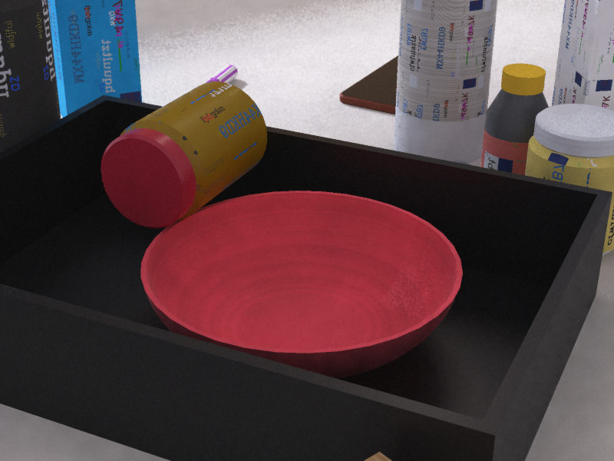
[request] In three-dimensional space, how far apart are the bowl at (304, 279) and the jar at (183, 154)? Tell me briefly.
[reply] That's roughly 0.120 m.
[request] How far is the jar at (183, 154) from where the picture was taken? Tell me briefly.
[reply] I'd estimate 0.629 m.
[request] If I'm looking through this camera, how far away is the bowl at (304, 279)? Tell me briefly.
[reply] I'd estimate 0.686 m.
[request] how far is the point at (190, 266) from the point at (518, 249) in real life
Tell me briefly.
[reply] The distance is about 0.214 m.
[request] From where the camera stands, is the point at (21, 71) or the point at (186, 379) closer? Tell me briefly.
[reply] The point at (186, 379) is closest.
[request] The point at (518, 249) — depth? Tell me briefly.
[reply] Close to 0.690 m.
[request] Find the distance between the point at (111, 195) and the camera. Tell me briefly.
[reply] 0.651 m, roughly.
